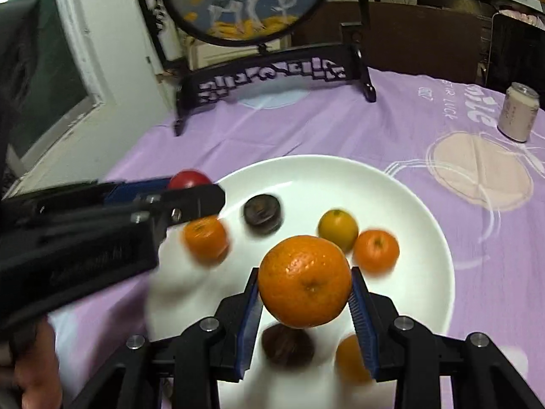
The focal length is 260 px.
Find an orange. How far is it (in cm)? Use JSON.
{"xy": [304, 281], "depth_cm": 9.8}
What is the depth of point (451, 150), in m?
0.314
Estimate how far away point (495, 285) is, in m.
0.185
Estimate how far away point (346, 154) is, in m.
0.327
